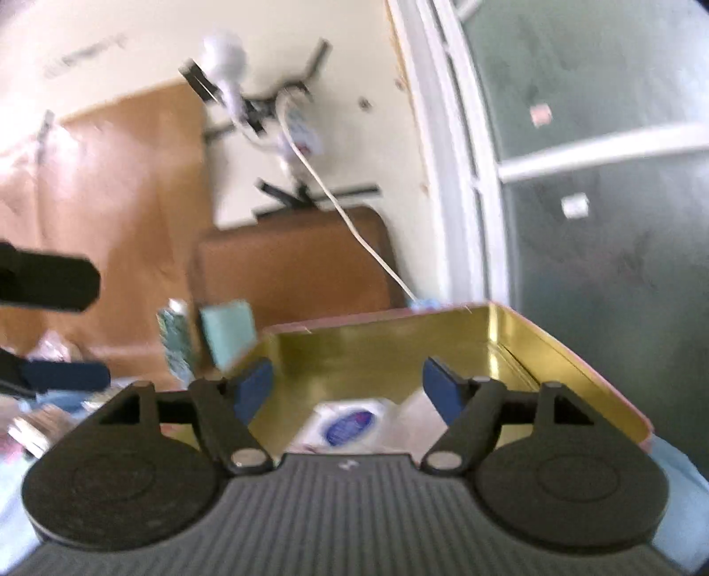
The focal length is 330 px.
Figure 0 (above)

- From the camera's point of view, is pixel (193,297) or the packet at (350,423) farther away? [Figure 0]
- Pixel (193,297)
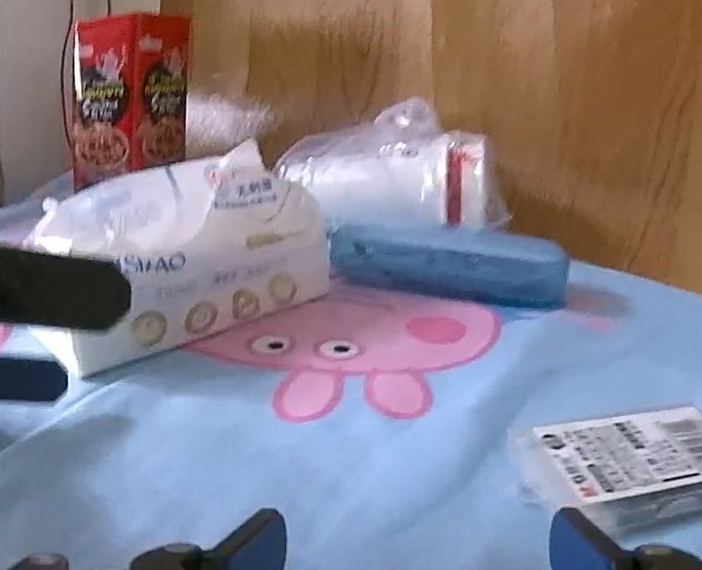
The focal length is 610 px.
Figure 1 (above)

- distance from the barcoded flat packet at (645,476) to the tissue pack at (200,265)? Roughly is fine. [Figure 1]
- 21 centimeters
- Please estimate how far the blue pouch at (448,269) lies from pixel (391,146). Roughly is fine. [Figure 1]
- 14 centimeters
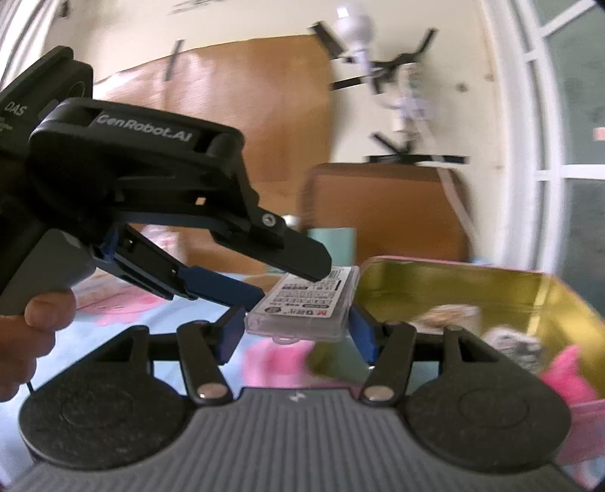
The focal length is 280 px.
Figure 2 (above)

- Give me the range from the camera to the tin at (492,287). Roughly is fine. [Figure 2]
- 35 centimeters
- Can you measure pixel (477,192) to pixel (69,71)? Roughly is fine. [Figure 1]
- 60 centimeters
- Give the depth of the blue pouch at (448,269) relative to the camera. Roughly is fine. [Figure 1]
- 35 centimeters
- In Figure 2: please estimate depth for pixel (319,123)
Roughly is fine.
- 53 centimeters
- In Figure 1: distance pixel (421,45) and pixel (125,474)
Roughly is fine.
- 45 centimeters
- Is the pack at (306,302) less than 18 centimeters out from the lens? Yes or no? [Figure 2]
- Yes
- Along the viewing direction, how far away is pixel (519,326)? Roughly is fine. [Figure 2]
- 30 centimeters
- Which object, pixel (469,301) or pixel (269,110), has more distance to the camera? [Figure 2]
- Pixel (269,110)
